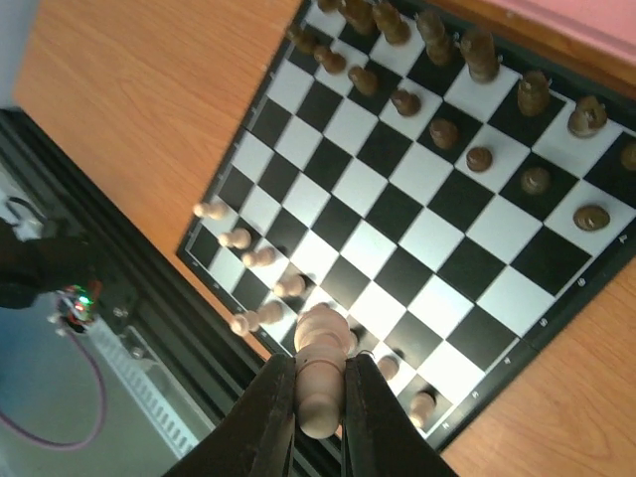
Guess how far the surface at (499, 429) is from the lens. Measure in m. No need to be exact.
0.26 m.
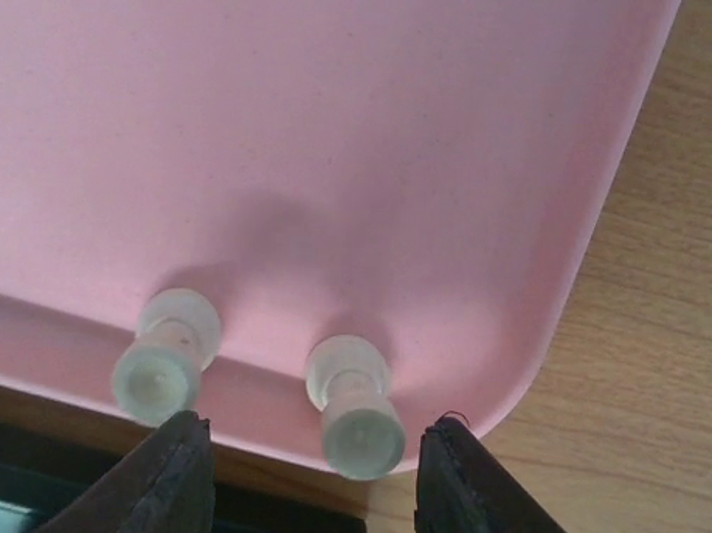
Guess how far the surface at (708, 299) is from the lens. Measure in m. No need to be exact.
0.13 m.
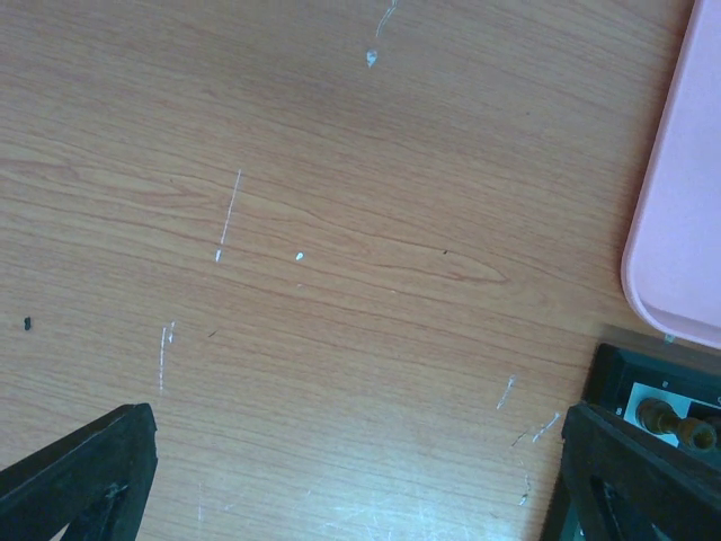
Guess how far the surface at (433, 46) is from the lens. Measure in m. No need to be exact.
0.22 m.
